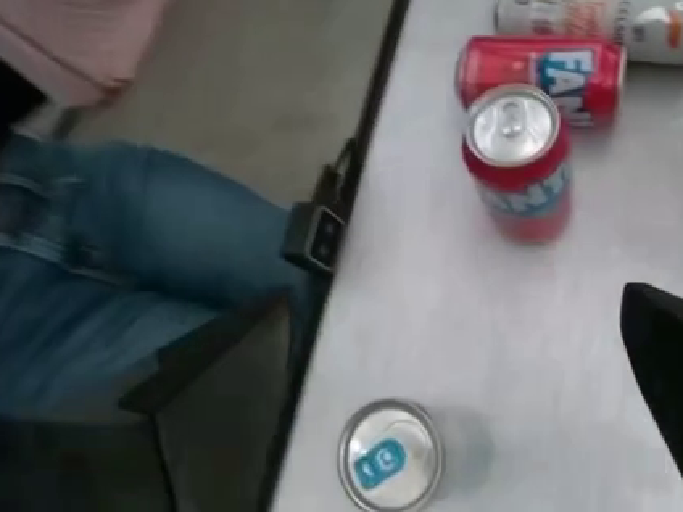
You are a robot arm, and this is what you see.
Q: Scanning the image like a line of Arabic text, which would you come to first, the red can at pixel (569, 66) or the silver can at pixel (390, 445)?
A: The red can.
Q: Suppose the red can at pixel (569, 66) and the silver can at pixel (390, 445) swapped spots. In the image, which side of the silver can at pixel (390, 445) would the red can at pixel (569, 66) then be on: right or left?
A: Left.
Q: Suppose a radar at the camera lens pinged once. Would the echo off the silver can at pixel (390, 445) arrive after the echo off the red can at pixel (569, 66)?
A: No.
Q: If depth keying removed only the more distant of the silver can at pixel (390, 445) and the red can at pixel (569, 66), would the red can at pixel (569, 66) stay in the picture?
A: No.
